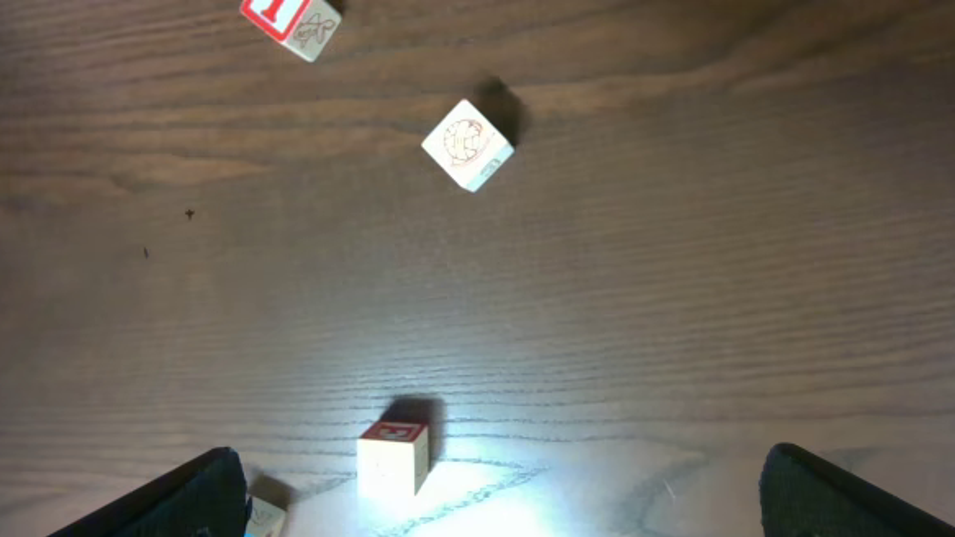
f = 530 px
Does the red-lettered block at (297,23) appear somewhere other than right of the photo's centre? Yes
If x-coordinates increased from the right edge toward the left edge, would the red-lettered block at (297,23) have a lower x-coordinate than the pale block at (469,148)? No
